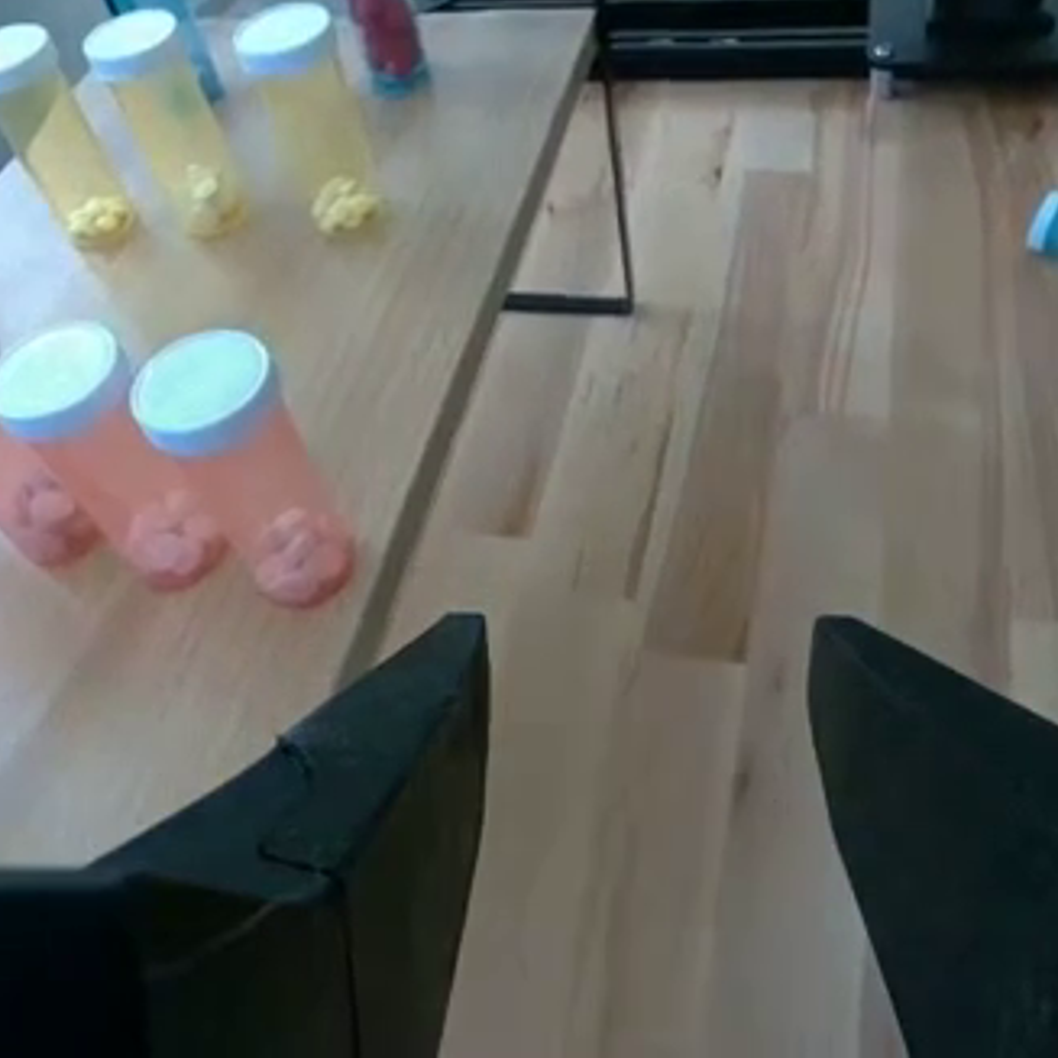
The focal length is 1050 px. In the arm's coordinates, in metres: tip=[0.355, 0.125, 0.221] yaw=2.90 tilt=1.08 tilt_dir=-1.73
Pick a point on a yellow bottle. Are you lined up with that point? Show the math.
Yellow bottle: at (289, 33)
Going straight down, the gripper lands: below the picture
Gap right in the picture ≈ -0.093 m
Gap up in the picture ≈ 0.224 m
Picture right, in the arm's axes = (cos(yaw), sin(yaw)) = (cos(2.90), sin(2.90)) = (-0.971, 0.239)
Picture up, in the arm's axes = (-sin(yaw), cos(yaw)) = (-0.239, -0.971)
Move = gap right × picture right + gap up × picture up = -0.093 × (-0.971, 0.239) + 0.224 × (-0.239, -0.971) = (0.037, -0.240) m
New position = tip + move = (0.355, 0.125) + (0.037, -0.240) = (0.392, -0.115) m
Distance to move = √(0.037² + (-0.240)²) = 0.243 m
Lined up (within 0.02 m)? 0.243 ≥ 0.02, so no
